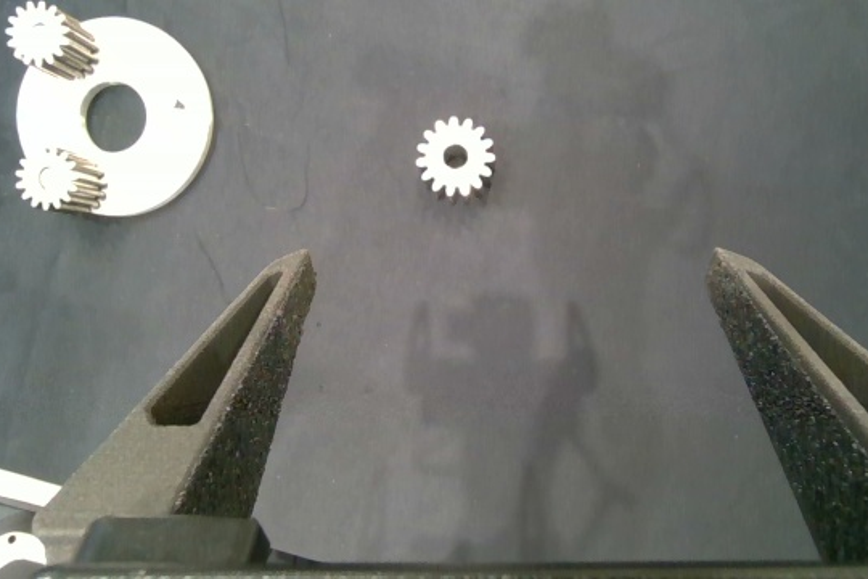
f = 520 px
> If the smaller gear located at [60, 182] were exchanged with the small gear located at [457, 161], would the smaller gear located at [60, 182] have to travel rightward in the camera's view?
yes
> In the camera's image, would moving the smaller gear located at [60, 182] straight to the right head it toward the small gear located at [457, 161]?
yes
